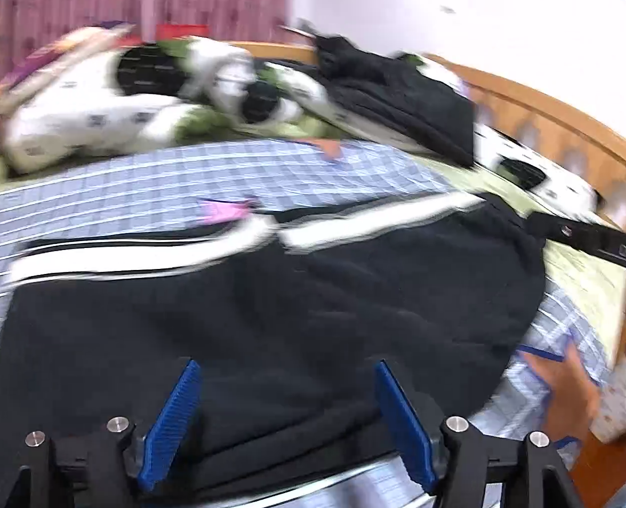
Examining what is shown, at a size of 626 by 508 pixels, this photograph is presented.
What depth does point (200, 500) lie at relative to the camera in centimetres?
11.9

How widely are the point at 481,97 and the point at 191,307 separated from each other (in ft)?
4.990

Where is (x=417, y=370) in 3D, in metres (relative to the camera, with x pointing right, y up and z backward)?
(0.081, -0.086, -0.211)

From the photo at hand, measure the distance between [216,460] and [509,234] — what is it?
42.7 cm

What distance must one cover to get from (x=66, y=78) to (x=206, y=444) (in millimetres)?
715

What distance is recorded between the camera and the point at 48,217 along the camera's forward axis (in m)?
0.326

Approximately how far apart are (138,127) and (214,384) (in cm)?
53.4

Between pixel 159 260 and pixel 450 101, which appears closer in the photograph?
pixel 159 260

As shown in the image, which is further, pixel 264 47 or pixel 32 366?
pixel 264 47

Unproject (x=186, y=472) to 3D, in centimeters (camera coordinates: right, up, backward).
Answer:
(-6.8, -11.9, -12.6)

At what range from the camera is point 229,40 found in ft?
6.236

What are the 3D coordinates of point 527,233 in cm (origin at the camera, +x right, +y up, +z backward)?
(31.0, 3.7, -36.3)

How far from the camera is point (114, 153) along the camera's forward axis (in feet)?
1.738

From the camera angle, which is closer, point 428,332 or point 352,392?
point 352,392

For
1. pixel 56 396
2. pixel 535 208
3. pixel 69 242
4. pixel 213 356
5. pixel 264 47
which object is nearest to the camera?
pixel 56 396

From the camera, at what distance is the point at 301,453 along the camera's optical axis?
5.95 inches

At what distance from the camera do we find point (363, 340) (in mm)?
223

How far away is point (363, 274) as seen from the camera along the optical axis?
0.957ft

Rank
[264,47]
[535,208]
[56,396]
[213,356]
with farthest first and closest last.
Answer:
1. [264,47]
2. [535,208]
3. [213,356]
4. [56,396]

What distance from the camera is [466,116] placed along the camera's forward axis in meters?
0.766

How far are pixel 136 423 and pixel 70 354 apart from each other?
145mm

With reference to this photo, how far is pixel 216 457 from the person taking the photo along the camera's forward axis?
137 mm

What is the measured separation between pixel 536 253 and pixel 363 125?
1.822ft
